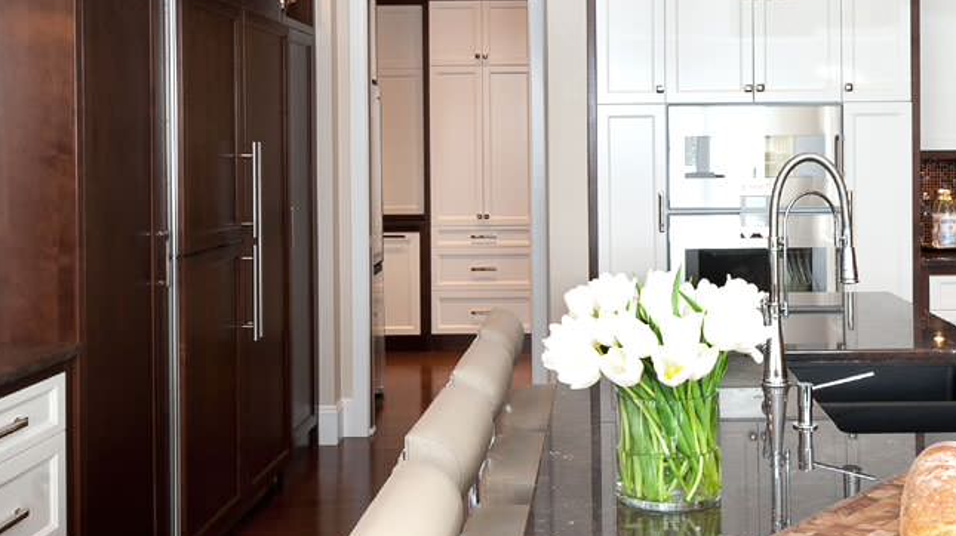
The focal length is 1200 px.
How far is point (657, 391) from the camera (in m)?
1.460
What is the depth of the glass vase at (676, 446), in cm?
150.6
